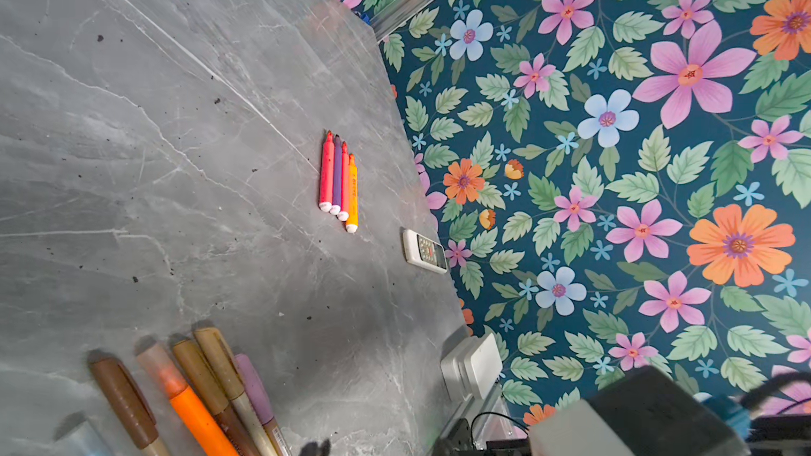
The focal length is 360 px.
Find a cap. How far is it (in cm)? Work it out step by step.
Location: (113, 378)
Opposite edges: (101, 358), (152, 442)
Span in pixels = √((152 - 101)² + (442 - 358)²) = 98 px
Real span ≈ 5.9 cm
Depth = focal length · real span / span in pixels = 360 · 5.9 / 98 = 21.7 cm
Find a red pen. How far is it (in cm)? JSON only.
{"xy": [327, 144], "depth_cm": 48.1}
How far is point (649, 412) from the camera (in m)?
0.10
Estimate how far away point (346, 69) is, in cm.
61.2
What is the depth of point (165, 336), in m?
0.26
